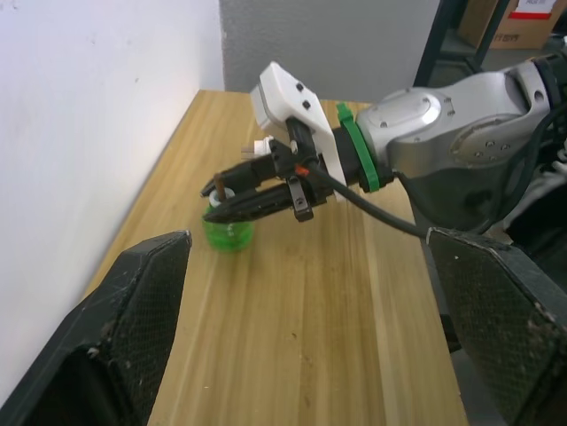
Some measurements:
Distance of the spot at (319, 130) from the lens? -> 0.244 metres
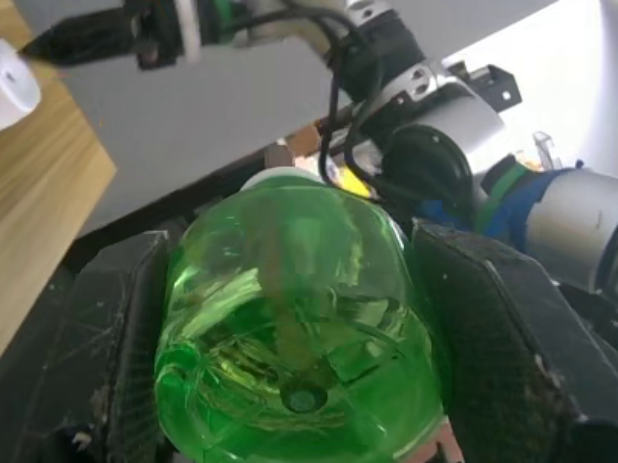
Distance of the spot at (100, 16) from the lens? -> 0.379 metres
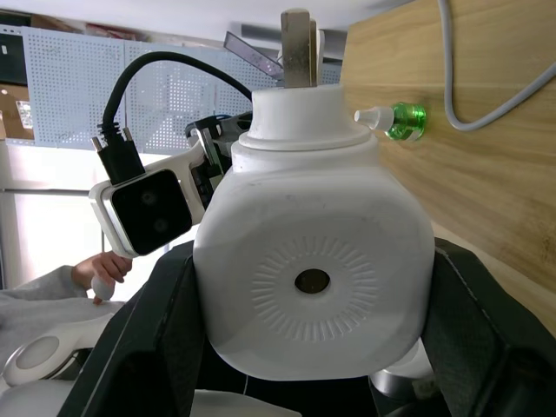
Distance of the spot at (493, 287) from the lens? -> 0.068 metres
